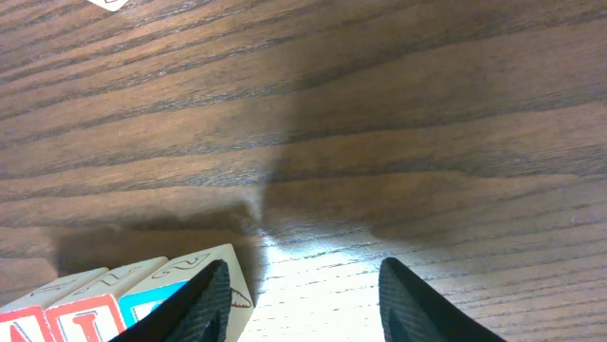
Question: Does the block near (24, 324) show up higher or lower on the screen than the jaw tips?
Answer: In the image, the block near (24, 324) appears lower than the jaw tips.

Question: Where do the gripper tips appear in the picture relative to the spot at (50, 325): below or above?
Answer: In the picture, the gripper tips are above the spot at (50, 325).

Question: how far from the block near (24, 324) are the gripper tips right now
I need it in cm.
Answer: I estimate 9.8 cm.

